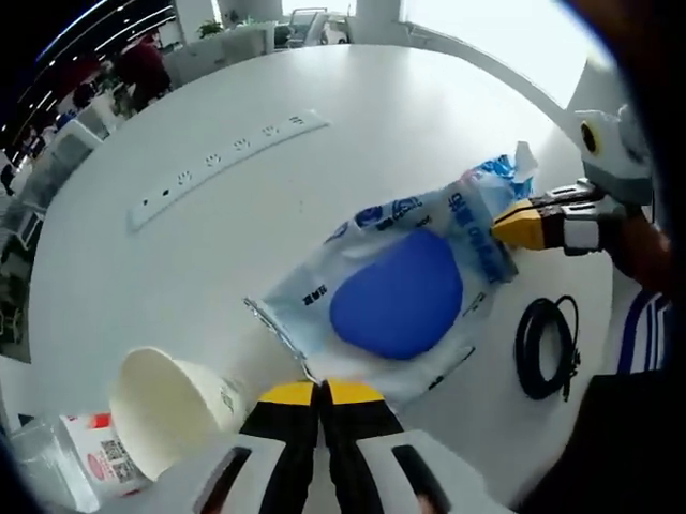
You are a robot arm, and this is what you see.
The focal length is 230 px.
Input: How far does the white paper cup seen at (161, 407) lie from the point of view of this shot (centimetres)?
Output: Around 7.8 centimetres
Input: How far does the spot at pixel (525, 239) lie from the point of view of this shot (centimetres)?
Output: Around 12.7 centimetres
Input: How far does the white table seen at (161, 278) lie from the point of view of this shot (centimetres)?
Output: Around 20.0 centimetres
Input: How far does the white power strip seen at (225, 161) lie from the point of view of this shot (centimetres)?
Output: Around 25.5 centimetres
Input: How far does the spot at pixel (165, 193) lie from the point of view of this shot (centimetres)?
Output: Around 24.6 centimetres
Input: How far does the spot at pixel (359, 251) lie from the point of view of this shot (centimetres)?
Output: Around 16.4 centimetres
